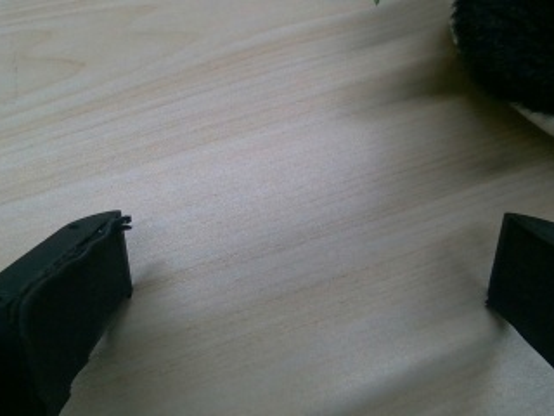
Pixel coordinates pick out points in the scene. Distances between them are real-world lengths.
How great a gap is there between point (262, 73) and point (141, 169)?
0.175ft

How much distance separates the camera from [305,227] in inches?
4.22

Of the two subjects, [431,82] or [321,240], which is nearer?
[321,240]

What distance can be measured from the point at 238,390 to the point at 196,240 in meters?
0.040

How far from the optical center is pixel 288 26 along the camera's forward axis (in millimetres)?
142

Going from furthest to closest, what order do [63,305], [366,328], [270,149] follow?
[270,149] > [366,328] > [63,305]

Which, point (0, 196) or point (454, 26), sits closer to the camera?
point (454, 26)

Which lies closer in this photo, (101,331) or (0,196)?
(101,331)

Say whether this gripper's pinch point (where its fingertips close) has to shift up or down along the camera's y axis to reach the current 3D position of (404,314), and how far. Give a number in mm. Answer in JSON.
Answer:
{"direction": "down", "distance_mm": 20}

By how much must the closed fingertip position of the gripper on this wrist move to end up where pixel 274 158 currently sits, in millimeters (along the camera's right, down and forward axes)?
(-10, -23, 3)

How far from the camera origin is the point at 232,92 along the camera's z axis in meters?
0.128

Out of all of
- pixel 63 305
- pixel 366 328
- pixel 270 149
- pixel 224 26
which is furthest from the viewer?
pixel 224 26

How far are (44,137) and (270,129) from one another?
0.073 meters

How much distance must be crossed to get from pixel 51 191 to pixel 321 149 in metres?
0.083

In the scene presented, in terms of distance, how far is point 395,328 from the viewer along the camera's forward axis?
0.096 m

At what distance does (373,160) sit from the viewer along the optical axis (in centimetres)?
11.7

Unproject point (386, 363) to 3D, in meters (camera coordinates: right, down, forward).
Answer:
(0.027, 0.038, 0.092)

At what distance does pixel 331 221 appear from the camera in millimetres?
108

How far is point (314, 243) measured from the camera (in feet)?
0.345

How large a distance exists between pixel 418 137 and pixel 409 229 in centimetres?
3.3

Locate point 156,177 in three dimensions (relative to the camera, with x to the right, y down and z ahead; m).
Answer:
(-0.037, -0.009, 0.114)

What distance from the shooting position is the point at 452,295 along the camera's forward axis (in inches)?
3.90

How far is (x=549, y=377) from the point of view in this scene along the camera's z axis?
0.091 m

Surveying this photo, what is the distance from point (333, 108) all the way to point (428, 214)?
4.6cm

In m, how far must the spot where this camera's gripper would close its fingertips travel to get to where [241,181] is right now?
0.025

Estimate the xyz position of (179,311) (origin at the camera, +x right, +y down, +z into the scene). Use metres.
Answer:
(-0.025, 0.027, 0.097)

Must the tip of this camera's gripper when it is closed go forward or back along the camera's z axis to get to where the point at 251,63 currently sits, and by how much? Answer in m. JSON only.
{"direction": "forward", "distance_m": 0.020}
